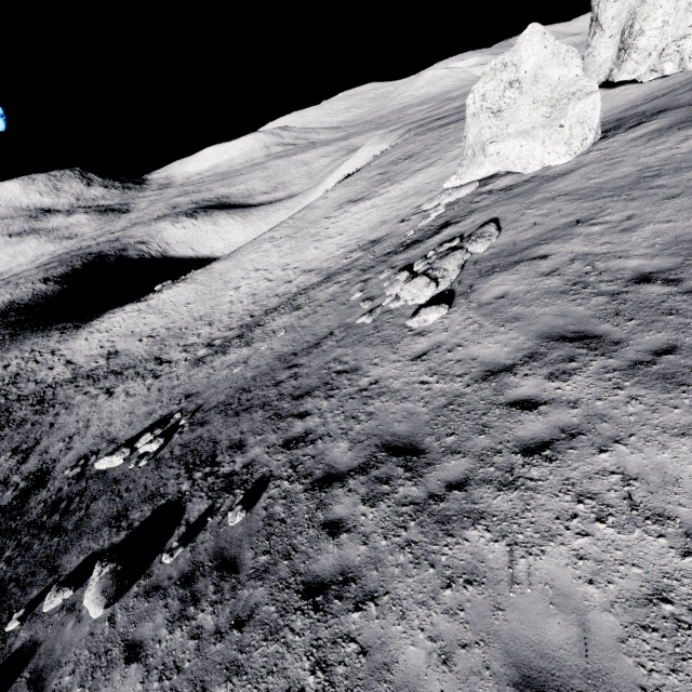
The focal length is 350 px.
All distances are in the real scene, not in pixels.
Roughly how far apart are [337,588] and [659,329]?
7.13 metres

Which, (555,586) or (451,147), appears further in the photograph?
(451,147)

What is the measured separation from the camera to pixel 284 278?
30.6 metres

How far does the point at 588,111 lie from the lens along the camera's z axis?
1565 cm

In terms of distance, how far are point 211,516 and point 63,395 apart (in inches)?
1233

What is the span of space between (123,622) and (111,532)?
4.09 meters

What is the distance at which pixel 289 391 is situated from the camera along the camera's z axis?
12000 millimetres

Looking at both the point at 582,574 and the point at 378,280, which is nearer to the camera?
the point at 582,574

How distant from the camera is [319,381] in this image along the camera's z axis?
11.4 m

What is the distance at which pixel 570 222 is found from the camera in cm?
1118

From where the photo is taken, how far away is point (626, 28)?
20750 mm

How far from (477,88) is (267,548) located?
23.4 m

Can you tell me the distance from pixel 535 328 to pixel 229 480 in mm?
8559

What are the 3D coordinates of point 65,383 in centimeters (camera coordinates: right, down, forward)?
(-2663, 354, 3284)

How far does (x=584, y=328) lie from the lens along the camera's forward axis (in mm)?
7145

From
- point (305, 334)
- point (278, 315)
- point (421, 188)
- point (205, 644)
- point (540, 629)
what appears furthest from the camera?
point (421, 188)

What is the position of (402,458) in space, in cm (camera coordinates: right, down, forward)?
(111, 222, 679)

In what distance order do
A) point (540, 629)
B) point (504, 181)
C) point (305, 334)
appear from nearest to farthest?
point (540, 629) < point (305, 334) < point (504, 181)

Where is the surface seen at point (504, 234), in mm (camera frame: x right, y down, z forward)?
(5948, -4202, 12992)

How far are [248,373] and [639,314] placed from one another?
14310 mm

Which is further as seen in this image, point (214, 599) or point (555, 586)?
point (214, 599)

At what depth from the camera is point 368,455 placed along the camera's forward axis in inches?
289

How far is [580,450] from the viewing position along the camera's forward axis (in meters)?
5.18
